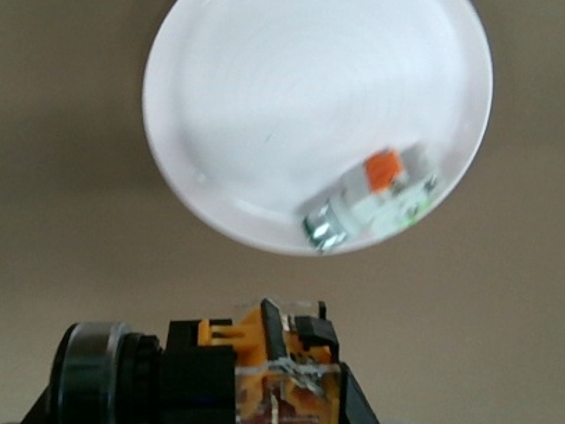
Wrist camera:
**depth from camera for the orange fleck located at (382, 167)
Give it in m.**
Its depth is about 0.306 m.

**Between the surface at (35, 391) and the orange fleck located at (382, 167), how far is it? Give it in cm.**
Best guess: 34.3 cm.

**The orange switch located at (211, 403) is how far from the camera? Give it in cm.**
11.7 cm from the camera.

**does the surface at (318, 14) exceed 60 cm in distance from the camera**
no

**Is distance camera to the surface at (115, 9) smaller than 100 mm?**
no

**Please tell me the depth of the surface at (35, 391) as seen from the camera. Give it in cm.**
The camera is 44.0 cm from the surface at (35, 391).

